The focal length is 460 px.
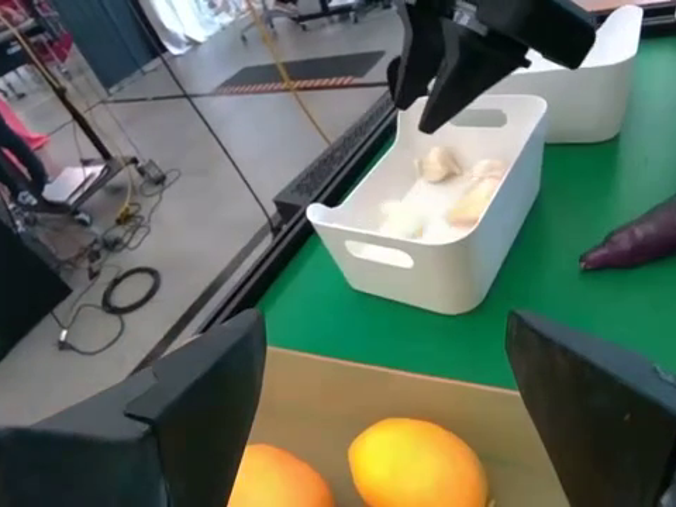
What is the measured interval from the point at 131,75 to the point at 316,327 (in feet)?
17.07

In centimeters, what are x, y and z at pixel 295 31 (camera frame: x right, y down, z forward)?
(-41.2, -214.2, 442.7)

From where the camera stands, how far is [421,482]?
21.8 centimetres

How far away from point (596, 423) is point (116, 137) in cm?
400.7

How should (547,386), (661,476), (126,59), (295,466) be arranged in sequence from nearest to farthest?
(661,476) < (547,386) < (295,466) < (126,59)

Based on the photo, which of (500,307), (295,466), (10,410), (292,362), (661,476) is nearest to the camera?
(661,476)

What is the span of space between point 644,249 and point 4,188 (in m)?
3.14

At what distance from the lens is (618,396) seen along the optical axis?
6.8cm

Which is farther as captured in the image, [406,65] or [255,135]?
[255,135]

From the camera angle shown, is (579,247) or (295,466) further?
(579,247)

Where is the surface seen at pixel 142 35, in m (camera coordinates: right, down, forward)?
(-2.044, -2.283, 4.823)

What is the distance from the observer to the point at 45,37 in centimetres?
249.6

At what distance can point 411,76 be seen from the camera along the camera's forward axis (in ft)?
1.16

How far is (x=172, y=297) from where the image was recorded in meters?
1.93

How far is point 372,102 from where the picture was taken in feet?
9.28

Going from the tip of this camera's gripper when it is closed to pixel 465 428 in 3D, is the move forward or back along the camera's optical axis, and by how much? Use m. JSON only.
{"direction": "forward", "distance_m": 0.139}

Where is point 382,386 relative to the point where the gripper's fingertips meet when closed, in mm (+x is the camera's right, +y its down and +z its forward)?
(13, 55, 149)

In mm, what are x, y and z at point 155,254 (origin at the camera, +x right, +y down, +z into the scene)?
(-891, 4, 2249)

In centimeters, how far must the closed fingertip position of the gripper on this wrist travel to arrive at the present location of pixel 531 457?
18.1

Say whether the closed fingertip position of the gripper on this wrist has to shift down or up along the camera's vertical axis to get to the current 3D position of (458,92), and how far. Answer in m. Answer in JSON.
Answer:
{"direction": "up", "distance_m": 0.129}

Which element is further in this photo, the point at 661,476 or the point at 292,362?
the point at 292,362

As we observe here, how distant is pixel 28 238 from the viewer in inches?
82.88

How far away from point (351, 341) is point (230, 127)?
309.5 cm

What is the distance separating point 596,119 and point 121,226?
2.60 m

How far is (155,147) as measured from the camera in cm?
336.2

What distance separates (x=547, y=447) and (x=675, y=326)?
26.4 cm

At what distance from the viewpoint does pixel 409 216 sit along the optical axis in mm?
446
